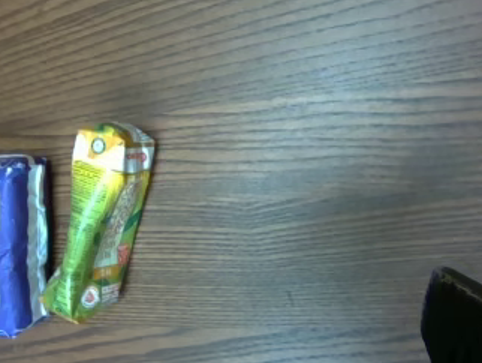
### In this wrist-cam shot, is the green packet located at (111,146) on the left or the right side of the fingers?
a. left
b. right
a.

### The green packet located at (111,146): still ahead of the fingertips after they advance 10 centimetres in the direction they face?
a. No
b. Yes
b.

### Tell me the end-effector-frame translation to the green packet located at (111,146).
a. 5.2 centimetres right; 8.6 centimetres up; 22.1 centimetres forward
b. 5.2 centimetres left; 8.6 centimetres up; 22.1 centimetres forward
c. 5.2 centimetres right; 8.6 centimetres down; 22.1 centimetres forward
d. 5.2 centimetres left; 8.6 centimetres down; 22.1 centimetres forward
d.

